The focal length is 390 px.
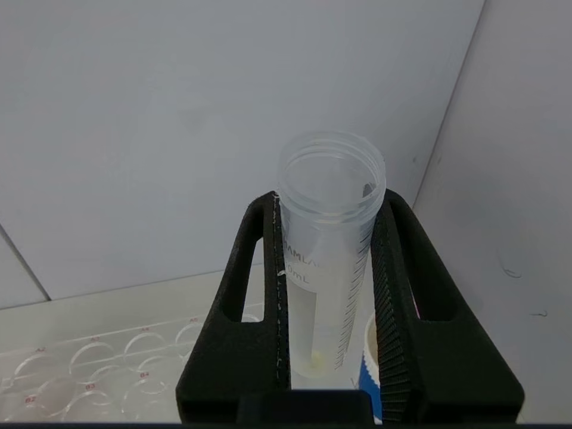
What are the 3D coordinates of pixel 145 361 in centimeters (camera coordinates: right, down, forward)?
(-12.2, 12.8, 33.7)

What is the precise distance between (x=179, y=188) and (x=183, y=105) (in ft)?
0.26

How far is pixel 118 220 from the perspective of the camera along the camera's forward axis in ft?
1.15

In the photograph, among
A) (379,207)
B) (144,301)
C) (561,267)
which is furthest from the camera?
(144,301)

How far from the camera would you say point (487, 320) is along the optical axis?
0.35 meters

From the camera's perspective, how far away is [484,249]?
342 mm

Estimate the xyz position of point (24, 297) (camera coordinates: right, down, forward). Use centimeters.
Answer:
(-26.1, 8.3, 38.8)

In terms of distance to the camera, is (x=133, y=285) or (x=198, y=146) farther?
(x=133, y=285)

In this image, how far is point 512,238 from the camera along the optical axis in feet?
1.01

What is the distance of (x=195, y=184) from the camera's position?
0.34m

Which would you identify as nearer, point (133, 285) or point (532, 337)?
point (532, 337)

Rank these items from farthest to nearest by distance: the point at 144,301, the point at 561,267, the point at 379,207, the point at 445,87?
the point at 144,301 → the point at 445,87 → the point at 561,267 → the point at 379,207

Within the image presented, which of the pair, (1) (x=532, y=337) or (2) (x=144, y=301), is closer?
(1) (x=532, y=337)

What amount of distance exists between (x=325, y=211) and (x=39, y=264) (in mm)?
335

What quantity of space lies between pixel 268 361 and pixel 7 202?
0.31 metres

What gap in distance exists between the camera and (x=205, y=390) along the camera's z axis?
9.1cm

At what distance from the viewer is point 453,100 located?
0.35 meters

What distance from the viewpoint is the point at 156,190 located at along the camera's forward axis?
338 mm

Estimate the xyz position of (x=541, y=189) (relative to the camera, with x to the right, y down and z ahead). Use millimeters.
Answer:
(183, -18, 272)

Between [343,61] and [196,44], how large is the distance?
0.364 feet

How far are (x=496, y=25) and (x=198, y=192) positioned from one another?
273 mm

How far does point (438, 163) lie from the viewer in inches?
15.30

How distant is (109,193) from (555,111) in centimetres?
33.9
